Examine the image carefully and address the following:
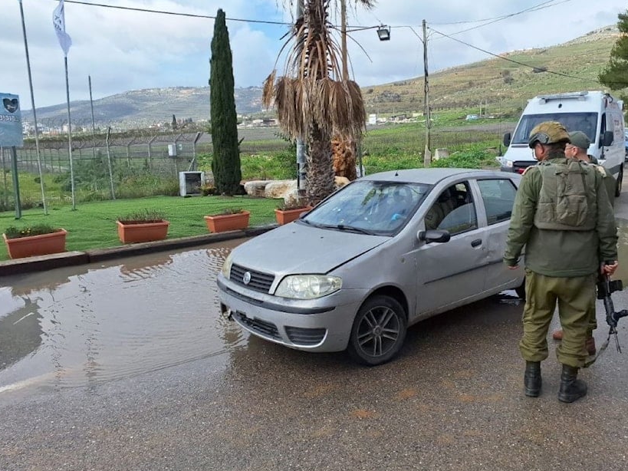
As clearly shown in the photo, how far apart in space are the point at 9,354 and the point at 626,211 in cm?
1176

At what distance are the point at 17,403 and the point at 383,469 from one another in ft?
8.93

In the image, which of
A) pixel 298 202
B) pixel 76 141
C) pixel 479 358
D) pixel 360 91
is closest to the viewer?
pixel 479 358

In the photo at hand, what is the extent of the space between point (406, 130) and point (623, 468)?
208ft

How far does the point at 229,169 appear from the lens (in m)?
18.0

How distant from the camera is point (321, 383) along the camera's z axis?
13.2ft

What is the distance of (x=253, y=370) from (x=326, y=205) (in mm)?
1971

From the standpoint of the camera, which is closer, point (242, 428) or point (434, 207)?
point (242, 428)

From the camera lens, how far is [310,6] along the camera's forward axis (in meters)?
10.2

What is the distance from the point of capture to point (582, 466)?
9.48ft

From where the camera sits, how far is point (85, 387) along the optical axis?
419 centimetres

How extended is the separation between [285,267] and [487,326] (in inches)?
86.8

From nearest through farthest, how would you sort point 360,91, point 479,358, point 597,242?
point 597,242
point 479,358
point 360,91

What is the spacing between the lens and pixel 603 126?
1158cm

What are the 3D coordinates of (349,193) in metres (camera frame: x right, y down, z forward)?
(0.37, -0.44, 5.55)

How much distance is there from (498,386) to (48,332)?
4.33 meters

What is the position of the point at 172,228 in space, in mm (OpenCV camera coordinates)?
(-2779, -133, 10604)

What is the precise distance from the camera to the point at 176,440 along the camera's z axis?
334 centimetres

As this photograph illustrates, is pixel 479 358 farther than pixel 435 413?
Yes

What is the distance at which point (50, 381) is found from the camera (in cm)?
434

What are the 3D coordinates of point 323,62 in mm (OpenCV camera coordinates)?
(196, -3318, 10148)

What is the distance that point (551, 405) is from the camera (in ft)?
11.7

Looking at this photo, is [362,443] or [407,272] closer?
[362,443]
